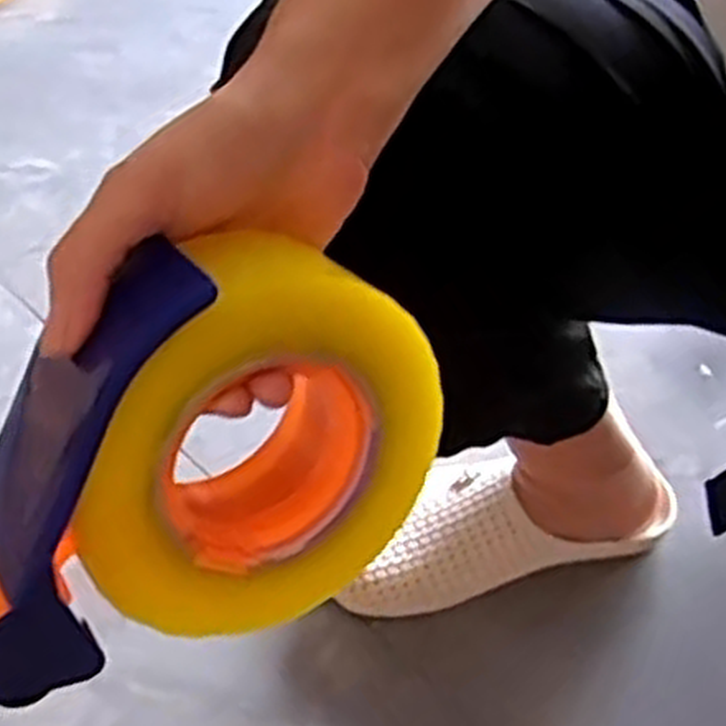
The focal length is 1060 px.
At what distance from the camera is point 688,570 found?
739 mm

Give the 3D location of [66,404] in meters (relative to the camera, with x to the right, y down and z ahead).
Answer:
(-0.089, 0.012, 0.312)

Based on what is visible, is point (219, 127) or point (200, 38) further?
point (200, 38)

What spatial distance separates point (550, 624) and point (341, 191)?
0.444 m

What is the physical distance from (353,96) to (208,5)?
0.802 metres

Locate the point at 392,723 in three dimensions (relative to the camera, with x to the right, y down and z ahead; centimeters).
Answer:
(1.8, 22.2, 65.9)

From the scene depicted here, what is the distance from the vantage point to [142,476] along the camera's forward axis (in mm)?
315

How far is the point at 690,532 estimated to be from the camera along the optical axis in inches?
29.56

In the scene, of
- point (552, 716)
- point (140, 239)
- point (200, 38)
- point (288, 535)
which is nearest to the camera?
point (140, 239)

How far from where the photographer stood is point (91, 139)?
937mm

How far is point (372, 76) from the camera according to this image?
0.343 meters

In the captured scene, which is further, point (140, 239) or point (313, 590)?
point (313, 590)

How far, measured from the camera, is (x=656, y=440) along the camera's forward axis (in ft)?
2.664

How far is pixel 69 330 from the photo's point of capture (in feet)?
1.007

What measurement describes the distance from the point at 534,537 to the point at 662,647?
0.384ft

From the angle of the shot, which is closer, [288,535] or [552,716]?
[288,535]

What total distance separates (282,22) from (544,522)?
426 millimetres

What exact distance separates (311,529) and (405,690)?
1.126 feet

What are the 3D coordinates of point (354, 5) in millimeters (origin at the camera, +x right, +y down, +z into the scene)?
(-3, -115, 339)

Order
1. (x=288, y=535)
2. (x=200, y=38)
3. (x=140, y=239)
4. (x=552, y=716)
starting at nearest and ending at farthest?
(x=140, y=239) → (x=288, y=535) → (x=552, y=716) → (x=200, y=38)

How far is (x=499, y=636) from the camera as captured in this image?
699 millimetres

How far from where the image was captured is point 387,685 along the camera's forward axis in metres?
0.670

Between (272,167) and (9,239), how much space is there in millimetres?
601
